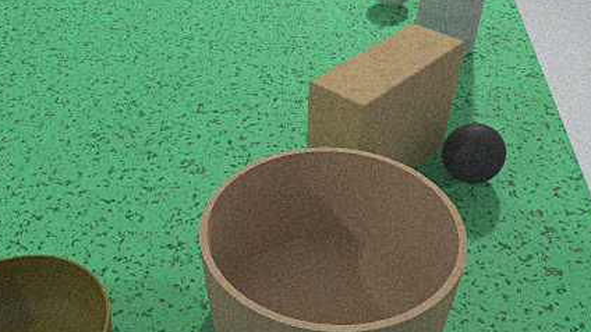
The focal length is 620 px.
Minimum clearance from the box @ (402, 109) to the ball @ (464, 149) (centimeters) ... 1.1 cm
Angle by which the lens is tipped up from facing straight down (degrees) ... 52°
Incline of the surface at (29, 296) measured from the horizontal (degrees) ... 60°
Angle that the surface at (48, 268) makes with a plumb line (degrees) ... 6°
